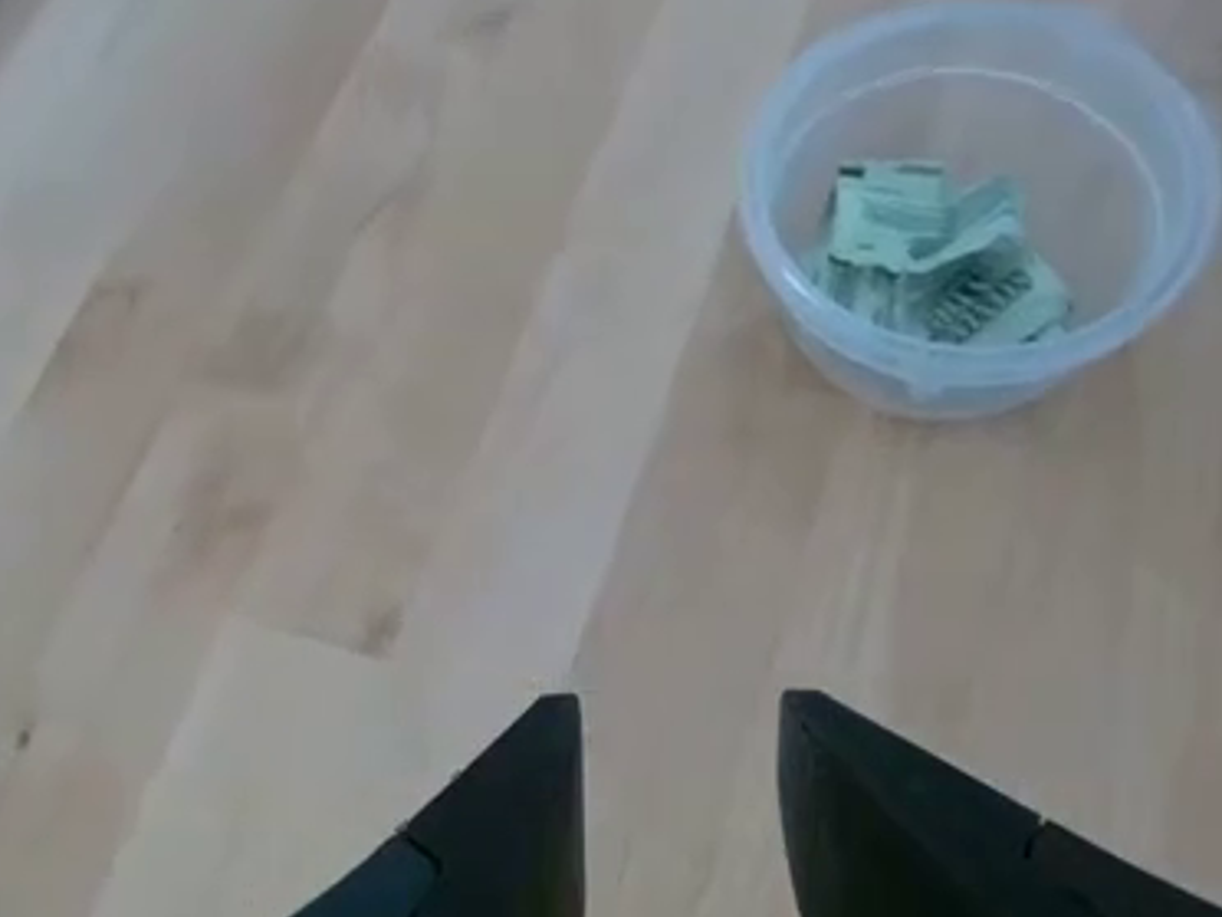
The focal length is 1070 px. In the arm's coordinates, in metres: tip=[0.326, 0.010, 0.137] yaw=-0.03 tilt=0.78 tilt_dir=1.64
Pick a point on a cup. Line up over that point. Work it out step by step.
Cup: pixel (980, 205)
Where the gripper would land: (681, 884)
Gap right in the image ~ 0.088 m
Gap up in the image ~ 0.173 m
Image right, in the arm's axes = (cos(yaw), sin(yaw)) = (cos(-0.03), sin(-0.03)) = (1.000, -0.030)
Image up, in the arm's axes = (-sin(yaw), cos(yaw)) = (0.030, 1.000)
Move = gap right * image right + gap up * image up = 0.088 * (1.000, -0.030) + 0.173 * (0.030, 1.000) = (0.093, 0.170) m
Target = tip + move = (0.326, 0.010) + (0.093, 0.170) = (0.419, 0.180) m
Length of the move = sqrt(0.093**2 + 0.170**2) = 0.194 m
Lined up before the move (within 0.02 m)? 0.194 >= 0.02, so no
